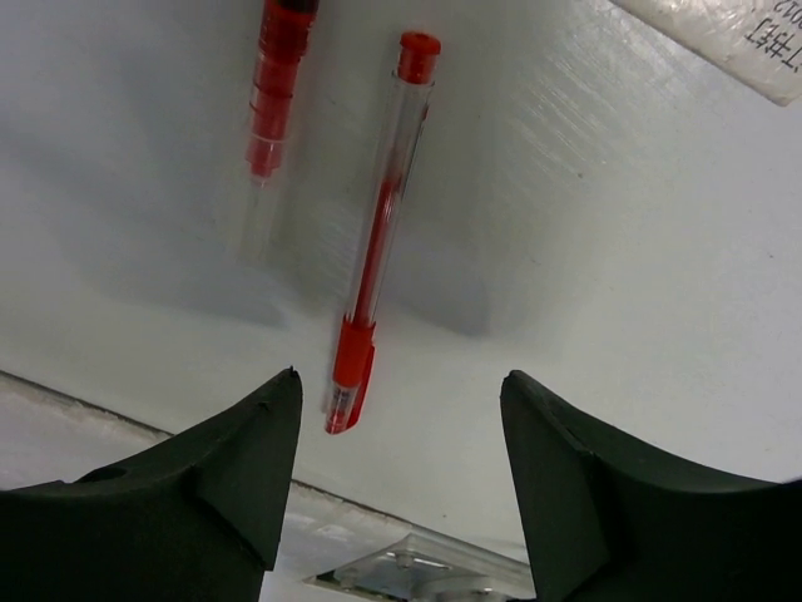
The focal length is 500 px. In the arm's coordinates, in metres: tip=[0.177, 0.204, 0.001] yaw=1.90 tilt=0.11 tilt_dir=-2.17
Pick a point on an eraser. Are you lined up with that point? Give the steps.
Eraser: pixel (721, 38)
Spot straight below the gripper: (404, 332)
Gap right in the image ≈ 0.055 m
Gap up in the image ≈ 0.094 m
Image right, in the arm's axes = (cos(yaw), sin(yaw)) = (cos(1.90), sin(1.90)) = (-0.323, 0.946)
Image up, in the arm's axes = (-sin(yaw), cos(yaw)) = (-0.946, -0.323)
Move = gap right × image right + gap up × image up = 0.055 × (-0.323, 0.946) + 0.094 × (-0.946, -0.323) = (-0.107, 0.022) m
Goal = tip + move = (0.177, 0.204) + (-0.107, 0.022) = (0.070, 0.226) m
Length of the move = √((-0.107)² + 0.022²) = 0.109 m
Lined up (within 0.02 m)? 0.109 ≥ 0.02, so no
